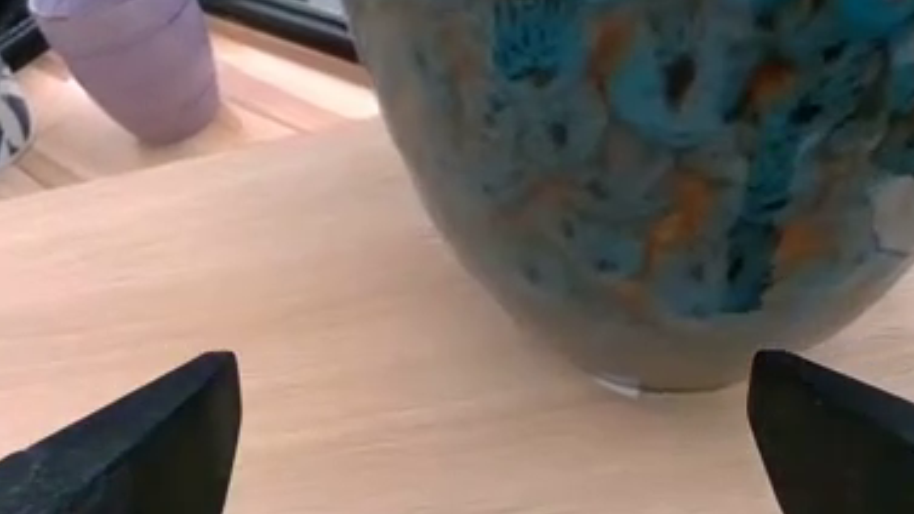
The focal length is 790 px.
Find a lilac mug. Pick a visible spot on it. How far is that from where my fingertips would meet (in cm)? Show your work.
Where the fingertips would meet: at (505, 379), depth ≈ 10.9 cm
Lilac mug: at (134, 35), depth ≈ 44.1 cm
Ahead = object depth − fingertip depth = 44.1 − 10.9 = 33.2 cm
Right of the fingertips ≈ -17.6 cm
Down from the fingertips ≈ -13.6 cm
Total distance = √(ahead² + right² + down²) = √(33.2² + (-17.6)² + (-13.6)²) = 40.0 cm
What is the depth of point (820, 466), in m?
0.09
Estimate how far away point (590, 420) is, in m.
0.16
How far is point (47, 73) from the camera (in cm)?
59.7
